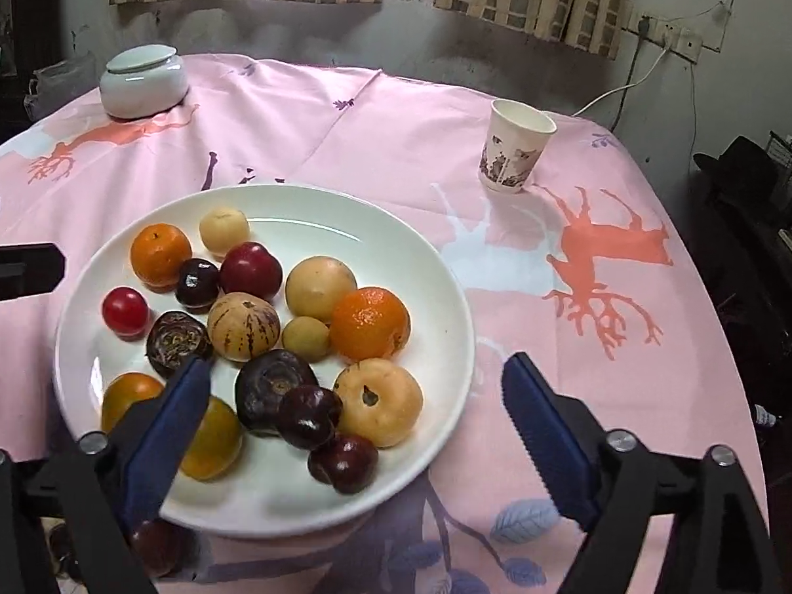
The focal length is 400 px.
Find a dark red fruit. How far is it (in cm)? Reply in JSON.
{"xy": [252, 269], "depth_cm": 24.0}
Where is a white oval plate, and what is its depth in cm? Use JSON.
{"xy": [267, 497], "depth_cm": 16.7}
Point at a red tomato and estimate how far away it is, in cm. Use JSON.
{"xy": [125, 311], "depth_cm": 21.4}
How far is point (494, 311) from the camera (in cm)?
27.6
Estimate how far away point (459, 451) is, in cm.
19.8
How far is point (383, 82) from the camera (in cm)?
59.8
